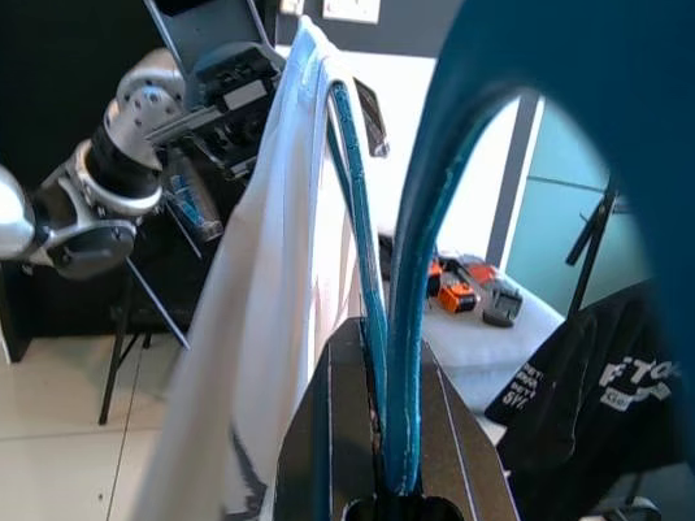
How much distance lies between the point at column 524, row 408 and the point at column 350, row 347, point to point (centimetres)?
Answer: 78 cm
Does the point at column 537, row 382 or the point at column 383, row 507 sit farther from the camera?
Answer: The point at column 537, row 382
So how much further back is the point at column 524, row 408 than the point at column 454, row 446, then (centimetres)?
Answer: 72 cm
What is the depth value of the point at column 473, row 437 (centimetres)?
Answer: 7 cm
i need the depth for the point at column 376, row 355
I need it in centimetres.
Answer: 9 cm
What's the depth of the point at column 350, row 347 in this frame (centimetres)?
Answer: 9 cm
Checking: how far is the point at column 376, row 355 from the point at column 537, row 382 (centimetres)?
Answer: 77 cm
